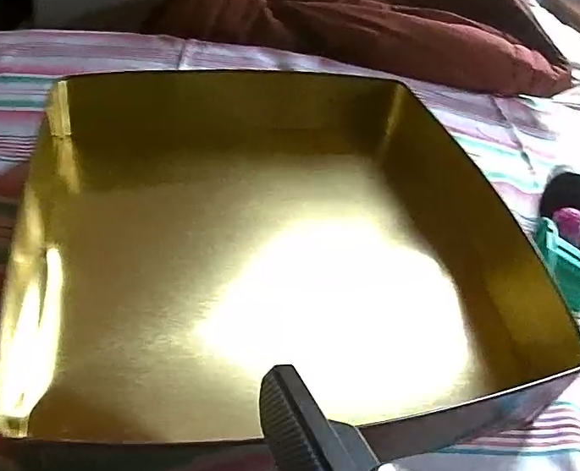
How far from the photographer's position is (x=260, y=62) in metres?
0.516

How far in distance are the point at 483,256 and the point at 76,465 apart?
0.882ft

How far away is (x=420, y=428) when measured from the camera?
20.6 centimetres

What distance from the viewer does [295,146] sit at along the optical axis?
0.408 m

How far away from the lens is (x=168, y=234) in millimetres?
314

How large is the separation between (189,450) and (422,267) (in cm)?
21.1

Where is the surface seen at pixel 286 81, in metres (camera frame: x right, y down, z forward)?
(0.001, -0.117, 0.391)

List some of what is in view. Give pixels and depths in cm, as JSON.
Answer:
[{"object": "empty gold metal tin", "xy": [249, 269], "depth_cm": 30.7}]

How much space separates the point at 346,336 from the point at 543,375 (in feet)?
0.393

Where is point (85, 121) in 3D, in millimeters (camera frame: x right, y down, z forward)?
(-149, -86, 358)

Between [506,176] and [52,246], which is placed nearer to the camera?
[52,246]

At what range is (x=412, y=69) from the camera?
552 millimetres

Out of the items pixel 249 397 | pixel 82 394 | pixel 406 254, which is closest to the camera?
pixel 82 394

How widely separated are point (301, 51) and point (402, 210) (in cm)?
26.6

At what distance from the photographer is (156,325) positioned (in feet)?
0.869

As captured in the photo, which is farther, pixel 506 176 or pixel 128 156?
pixel 506 176

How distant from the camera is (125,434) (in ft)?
0.715

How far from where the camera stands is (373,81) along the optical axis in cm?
40.8
